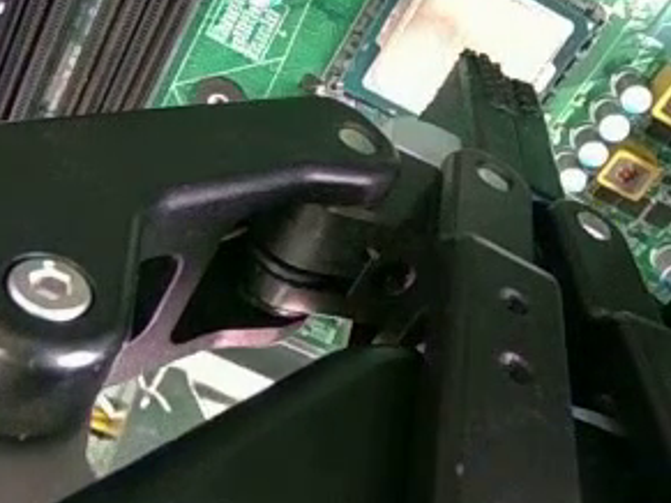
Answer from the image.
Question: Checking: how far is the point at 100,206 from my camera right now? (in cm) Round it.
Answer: Depth: 8 cm.

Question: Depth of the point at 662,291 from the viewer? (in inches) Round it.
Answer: It's about 8 in away.

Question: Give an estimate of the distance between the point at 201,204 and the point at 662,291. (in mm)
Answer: Around 152 mm.

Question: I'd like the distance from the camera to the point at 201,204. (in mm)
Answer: Estimated at 91 mm.

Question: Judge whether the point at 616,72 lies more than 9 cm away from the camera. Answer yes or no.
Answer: yes

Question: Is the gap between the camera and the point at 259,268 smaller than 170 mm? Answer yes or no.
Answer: yes

